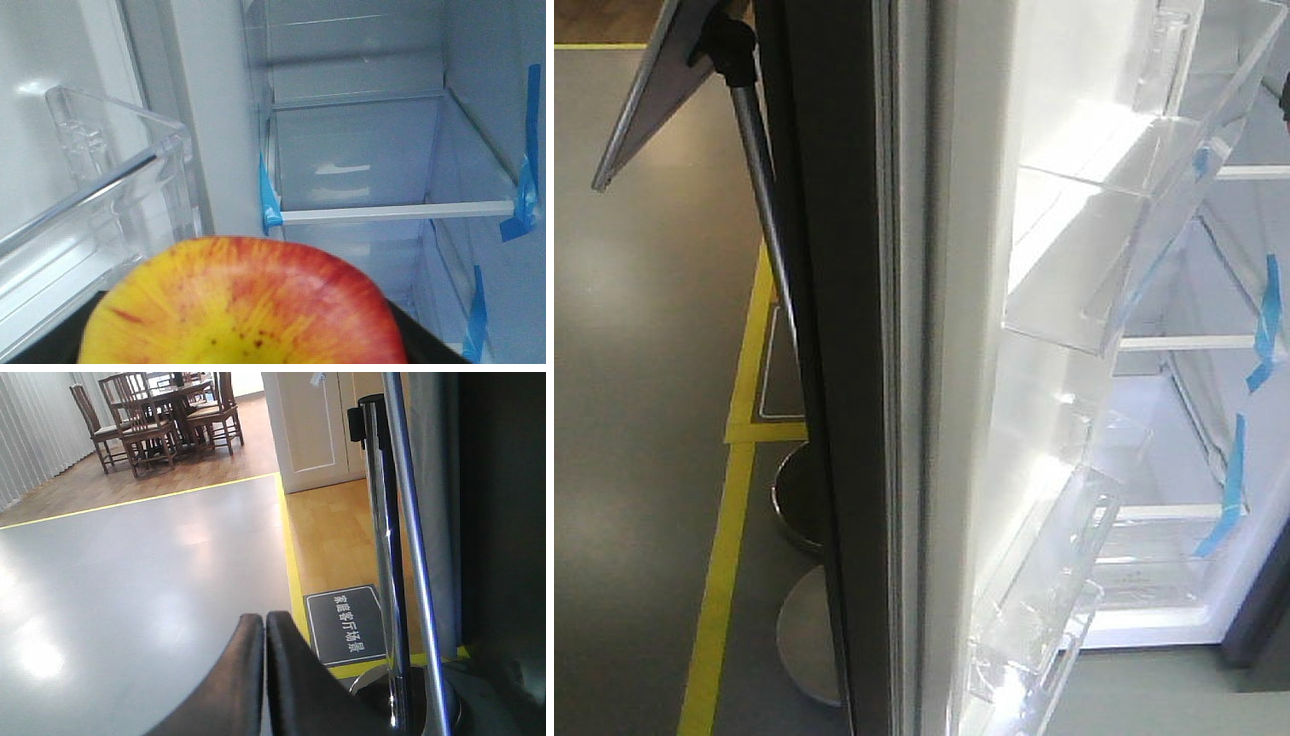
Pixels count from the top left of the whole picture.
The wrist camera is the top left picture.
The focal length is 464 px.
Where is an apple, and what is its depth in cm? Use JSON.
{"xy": [245, 348], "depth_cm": 8.2}
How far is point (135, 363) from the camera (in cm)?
7.6
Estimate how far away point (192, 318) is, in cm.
8.3
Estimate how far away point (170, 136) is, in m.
0.207
